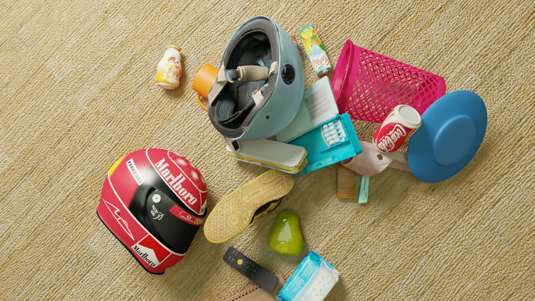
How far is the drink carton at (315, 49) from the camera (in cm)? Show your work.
Edges: (304, 26), (325, 74)
True span parallel to the image plane ≈ 13.1 cm
Span in the image = sqrt((325 - 304)^2 + (74 - 26)^2) = 52 px
Focal length ≈ 380 px
Distance from the camera = focal length * true span / span in the image = 380 * 13.1 / 52 = 95.7 cm
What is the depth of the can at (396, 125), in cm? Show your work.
Edges: (415, 109), (376, 149)
True span parallel to the image plane ≈ 11.9 cm
Span in the image = sqrt((415 - 376)^2 + (149 - 109)^2) = 56 px
Distance from the camera = focal length * true span / span in the image = 380 * 11.9 / 56 = 80.8 cm
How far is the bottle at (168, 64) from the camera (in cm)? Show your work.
Edges: (175, 45), (165, 88)
True span parallel to the image plane ≈ 11.4 cm
Span in the image = sqrt((175 - 165)^2 + (88 - 45)^2) = 44 px
Distance from the camera = focal length * true span / span in the image = 380 * 11.4 / 44 = 98.5 cm
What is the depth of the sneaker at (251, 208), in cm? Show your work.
Edges: (204, 235), (290, 174)
True span parallel to the image plane ≈ 24.8 cm
Span in the image = sqrt((290 - 204)^2 + (235 - 174)^2) = 105 px
Distance from the camera = focal length * true span / span in the image = 380 * 24.8 / 105 = 89.8 cm
